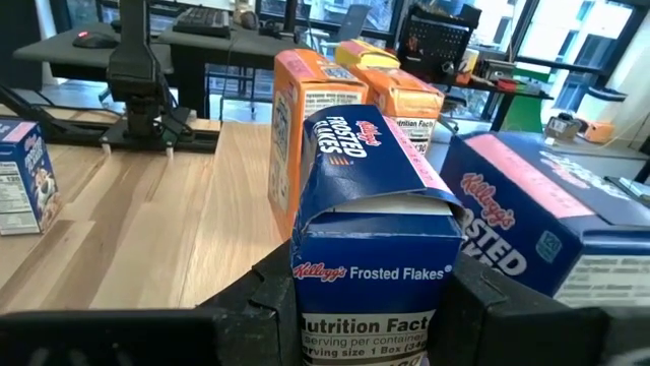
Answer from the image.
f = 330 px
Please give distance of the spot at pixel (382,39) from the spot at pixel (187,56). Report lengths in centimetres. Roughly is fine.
299
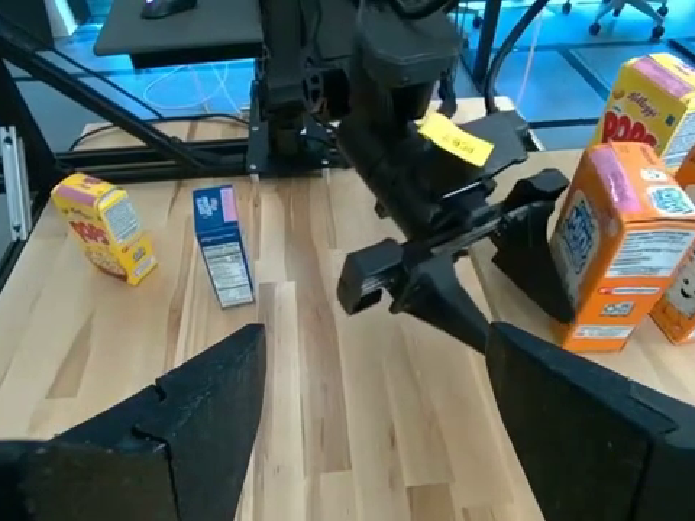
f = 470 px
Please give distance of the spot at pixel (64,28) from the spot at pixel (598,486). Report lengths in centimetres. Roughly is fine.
416
